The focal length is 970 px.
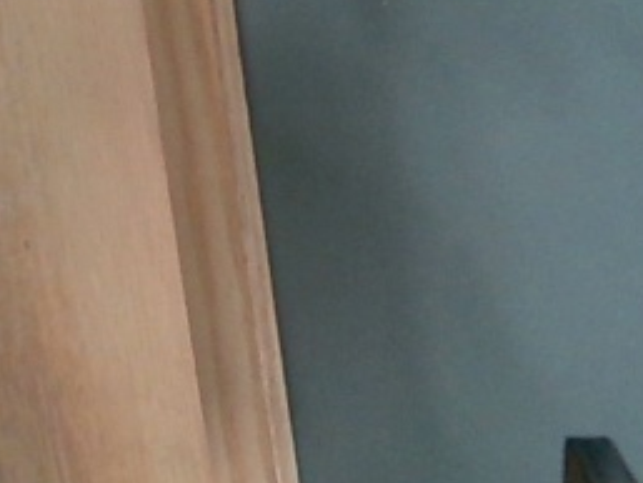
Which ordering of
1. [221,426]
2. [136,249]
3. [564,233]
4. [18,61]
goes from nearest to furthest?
1. [18,61]
2. [136,249]
3. [564,233]
4. [221,426]

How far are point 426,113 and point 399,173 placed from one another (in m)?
0.03

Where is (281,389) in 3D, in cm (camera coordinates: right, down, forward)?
(-1.7, 6.2, 42.4)

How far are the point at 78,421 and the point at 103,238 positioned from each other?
0.113 ft

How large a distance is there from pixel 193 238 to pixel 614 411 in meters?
0.17

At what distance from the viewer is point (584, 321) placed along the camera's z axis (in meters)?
0.36

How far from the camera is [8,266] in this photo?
171mm

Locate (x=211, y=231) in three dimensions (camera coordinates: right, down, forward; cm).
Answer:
(-4.2, -0.5, 37.1)

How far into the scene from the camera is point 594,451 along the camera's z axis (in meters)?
0.14

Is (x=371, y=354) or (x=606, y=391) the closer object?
(x=606, y=391)

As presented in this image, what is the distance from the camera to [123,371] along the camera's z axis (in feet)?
0.64

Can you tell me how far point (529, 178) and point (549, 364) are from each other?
2.83 inches

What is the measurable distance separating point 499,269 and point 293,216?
3.50 inches

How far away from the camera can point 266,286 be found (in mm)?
412

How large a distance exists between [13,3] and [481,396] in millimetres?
268

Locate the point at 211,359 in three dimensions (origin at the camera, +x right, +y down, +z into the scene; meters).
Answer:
(-0.042, 0.043, 0.372)

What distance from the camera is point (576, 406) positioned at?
370 mm

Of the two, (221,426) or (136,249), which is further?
(221,426)

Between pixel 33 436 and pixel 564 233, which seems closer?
pixel 33 436

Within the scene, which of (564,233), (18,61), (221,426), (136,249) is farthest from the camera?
(221,426)

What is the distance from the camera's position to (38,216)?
17.7 centimetres

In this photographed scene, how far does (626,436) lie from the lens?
1.195 ft

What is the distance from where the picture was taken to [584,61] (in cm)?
32.8
